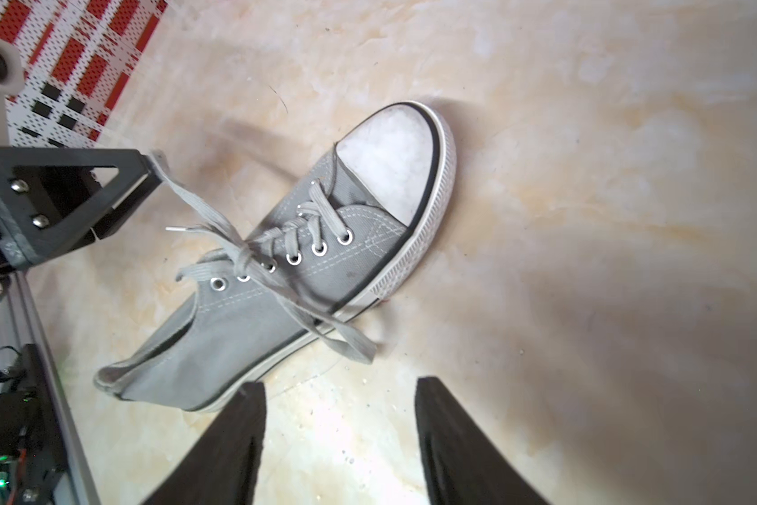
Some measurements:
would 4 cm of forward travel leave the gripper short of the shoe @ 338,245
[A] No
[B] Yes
B
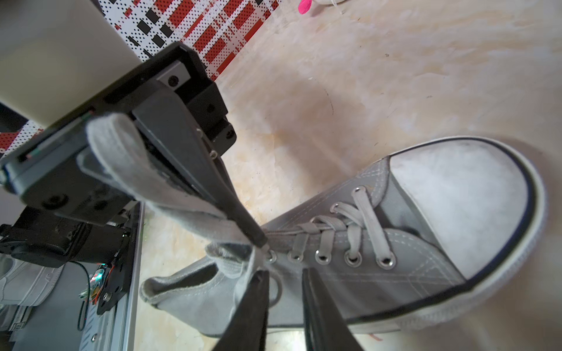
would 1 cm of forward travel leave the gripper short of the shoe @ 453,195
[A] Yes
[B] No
A
